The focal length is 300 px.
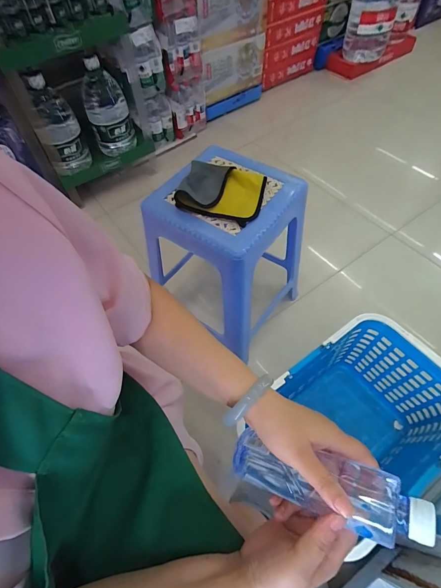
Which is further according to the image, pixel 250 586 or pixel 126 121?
pixel 126 121

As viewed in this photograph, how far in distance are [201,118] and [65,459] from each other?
1.74 metres

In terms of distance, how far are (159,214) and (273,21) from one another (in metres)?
1.62

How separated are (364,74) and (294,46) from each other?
50.8 cm

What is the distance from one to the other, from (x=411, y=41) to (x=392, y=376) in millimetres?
2354

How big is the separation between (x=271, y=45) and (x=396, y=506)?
6.911 ft

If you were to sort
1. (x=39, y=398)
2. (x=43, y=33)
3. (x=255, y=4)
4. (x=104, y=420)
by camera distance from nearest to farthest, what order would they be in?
(x=39, y=398), (x=104, y=420), (x=43, y=33), (x=255, y=4)

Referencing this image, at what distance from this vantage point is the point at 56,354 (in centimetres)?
18.8

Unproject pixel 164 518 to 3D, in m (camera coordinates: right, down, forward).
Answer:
(-0.064, 0.255, 0.328)

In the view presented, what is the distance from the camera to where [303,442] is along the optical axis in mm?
266

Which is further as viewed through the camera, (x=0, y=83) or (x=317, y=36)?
(x=317, y=36)

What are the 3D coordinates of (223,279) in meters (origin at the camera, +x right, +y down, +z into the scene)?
(0.005, -0.029, 0.649)

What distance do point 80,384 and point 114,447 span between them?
0.687 ft

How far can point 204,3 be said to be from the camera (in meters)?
1.33

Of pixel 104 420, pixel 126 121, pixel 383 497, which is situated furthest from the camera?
pixel 126 121

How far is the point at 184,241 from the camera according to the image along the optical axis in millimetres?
631

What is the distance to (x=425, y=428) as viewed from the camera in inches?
28.26

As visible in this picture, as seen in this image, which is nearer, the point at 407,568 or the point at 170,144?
the point at 407,568

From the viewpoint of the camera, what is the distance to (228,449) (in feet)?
2.52

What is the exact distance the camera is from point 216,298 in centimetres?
109.6

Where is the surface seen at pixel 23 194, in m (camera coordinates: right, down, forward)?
(-0.098, -0.049, 0.148)

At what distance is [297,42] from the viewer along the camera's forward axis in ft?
5.95

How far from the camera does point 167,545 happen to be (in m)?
0.31
